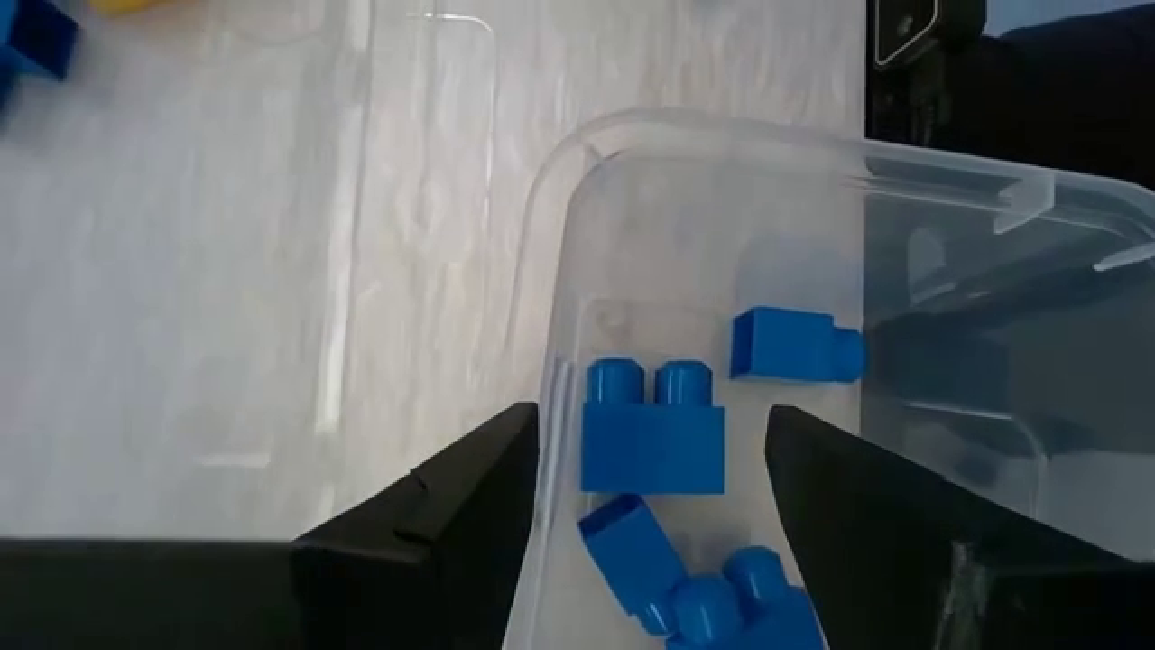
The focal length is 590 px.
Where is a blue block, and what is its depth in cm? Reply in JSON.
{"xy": [787, 343], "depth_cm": 25.9}
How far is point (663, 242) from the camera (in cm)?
30.2
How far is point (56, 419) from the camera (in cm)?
27.4
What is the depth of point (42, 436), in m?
0.273
